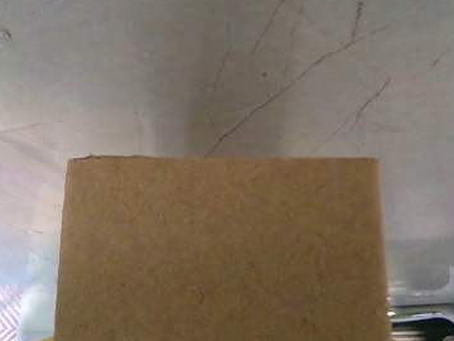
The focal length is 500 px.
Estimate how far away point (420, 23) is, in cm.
7.9
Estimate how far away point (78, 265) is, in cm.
6.6
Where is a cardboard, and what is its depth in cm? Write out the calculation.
Pixel: (222, 336)
Edge pixels: (57, 311), (386, 311)
Size in the image = 386 − 57 = 329 px
Real size ≈ 4.3 cm
Distance from the camera = focal length × real size ÷ size in the image = 500 × 4.3 ÷ 329 = 6.5 cm
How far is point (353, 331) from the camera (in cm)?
6.3
